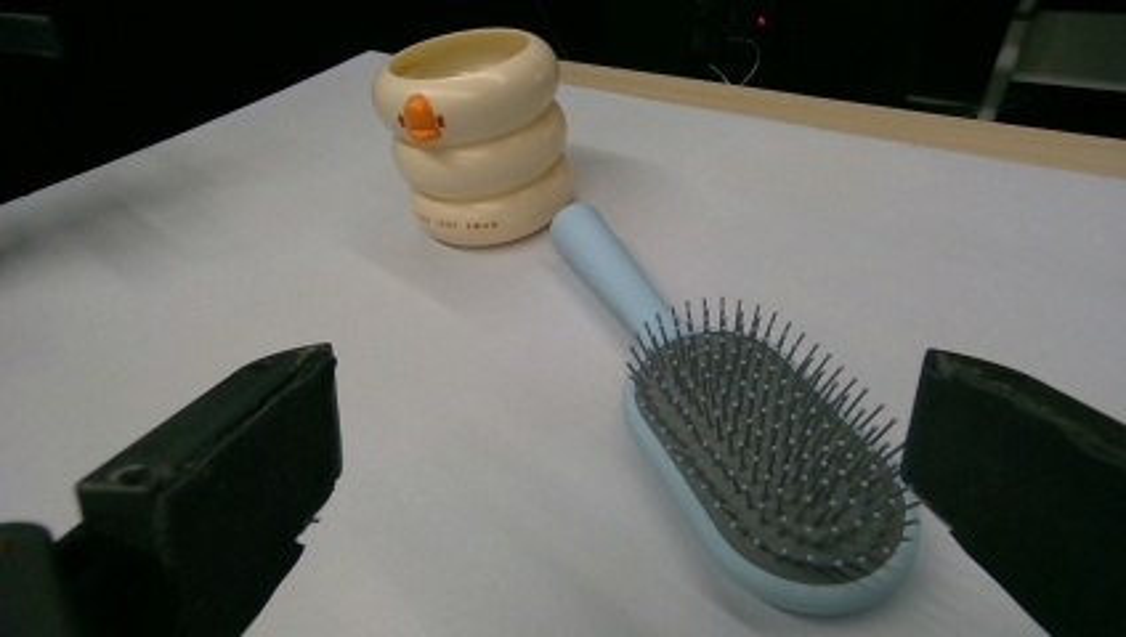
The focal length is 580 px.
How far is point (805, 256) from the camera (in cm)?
29.5
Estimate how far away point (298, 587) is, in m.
0.20
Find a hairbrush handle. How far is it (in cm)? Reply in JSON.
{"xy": [596, 256], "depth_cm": 28.8}
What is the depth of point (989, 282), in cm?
26.0
